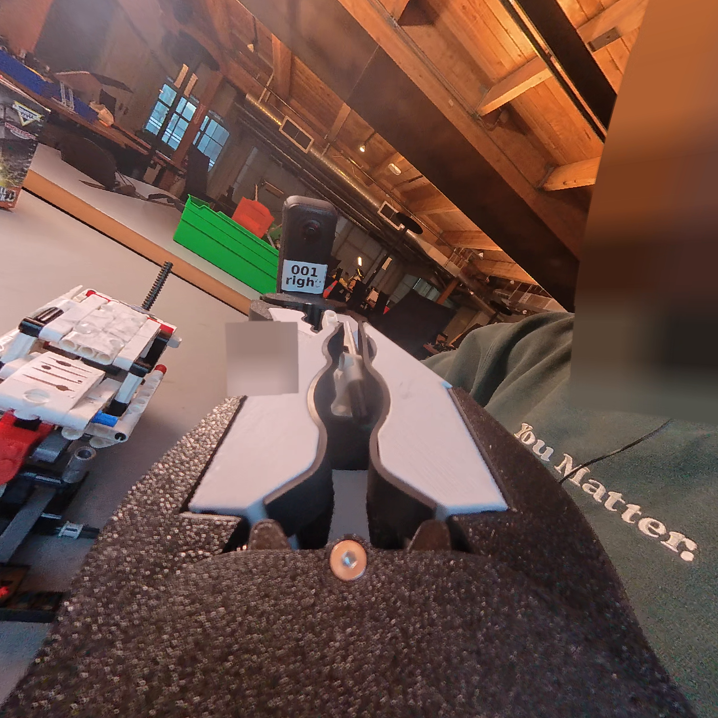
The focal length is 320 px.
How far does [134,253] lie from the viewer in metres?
0.578

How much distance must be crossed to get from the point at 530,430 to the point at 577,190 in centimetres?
499.1

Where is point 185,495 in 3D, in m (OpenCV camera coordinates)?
(-0.036, 0.028, 0.066)

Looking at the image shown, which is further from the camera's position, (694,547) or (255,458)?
(694,547)

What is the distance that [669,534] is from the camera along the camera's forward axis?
0.634 ft

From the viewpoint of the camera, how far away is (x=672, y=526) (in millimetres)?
195

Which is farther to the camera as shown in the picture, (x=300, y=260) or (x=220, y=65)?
(x=220, y=65)

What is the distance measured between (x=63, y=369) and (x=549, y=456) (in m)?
0.330

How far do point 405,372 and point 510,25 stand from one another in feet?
13.559

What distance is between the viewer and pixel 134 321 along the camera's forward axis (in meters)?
0.202

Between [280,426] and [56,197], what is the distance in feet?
2.387

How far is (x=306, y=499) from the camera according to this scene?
6.9 cm

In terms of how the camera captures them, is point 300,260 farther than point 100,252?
No

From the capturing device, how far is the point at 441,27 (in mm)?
3180

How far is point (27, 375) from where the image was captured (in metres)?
0.132

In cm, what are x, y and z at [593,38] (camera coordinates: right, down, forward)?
(165.4, -227.0, 226.6)

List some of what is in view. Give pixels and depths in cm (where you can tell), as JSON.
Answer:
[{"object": "white brick-built model vehicle", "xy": [71, 361], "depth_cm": 15.5}, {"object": "printed box", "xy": [1, 143], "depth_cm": 38.1}, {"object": "green sweatshirt", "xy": [594, 514]}]

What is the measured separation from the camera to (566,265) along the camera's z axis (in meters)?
4.484
